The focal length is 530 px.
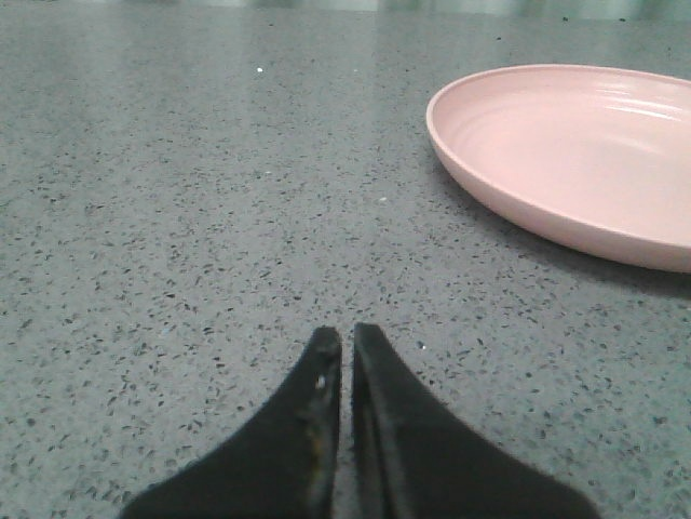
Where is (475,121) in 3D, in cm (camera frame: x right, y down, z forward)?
(7.8, -7.0, 32.0)

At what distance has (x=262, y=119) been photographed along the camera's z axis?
33.5 cm

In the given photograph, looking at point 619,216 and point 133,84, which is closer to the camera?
point 619,216

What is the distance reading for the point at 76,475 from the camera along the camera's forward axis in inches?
5.46

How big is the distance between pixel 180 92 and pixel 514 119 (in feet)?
0.731

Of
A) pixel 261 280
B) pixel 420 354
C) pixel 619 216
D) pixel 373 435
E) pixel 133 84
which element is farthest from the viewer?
pixel 133 84

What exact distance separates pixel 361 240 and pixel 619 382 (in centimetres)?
10.9

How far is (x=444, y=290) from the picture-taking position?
0.206 m

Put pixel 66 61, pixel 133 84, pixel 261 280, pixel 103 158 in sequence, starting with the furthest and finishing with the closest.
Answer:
pixel 66 61, pixel 133 84, pixel 103 158, pixel 261 280

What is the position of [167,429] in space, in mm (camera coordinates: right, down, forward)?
(-50, 54, 151)

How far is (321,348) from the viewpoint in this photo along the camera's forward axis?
9.9 cm

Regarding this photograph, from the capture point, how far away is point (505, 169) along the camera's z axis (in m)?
0.285

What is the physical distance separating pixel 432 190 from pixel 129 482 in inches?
7.33

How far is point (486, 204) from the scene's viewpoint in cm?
24.2

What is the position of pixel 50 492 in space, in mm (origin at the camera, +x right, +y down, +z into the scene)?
(-74, 64, 135)

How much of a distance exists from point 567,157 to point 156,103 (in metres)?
0.256

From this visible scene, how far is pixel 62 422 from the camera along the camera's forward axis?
0.151 m

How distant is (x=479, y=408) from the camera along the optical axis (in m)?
0.161

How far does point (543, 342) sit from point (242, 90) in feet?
0.909

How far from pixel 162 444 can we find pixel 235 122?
223 mm

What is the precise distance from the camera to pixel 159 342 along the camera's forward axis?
17.7cm

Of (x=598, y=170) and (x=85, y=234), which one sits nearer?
(x=85, y=234)

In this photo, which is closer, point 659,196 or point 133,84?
point 659,196
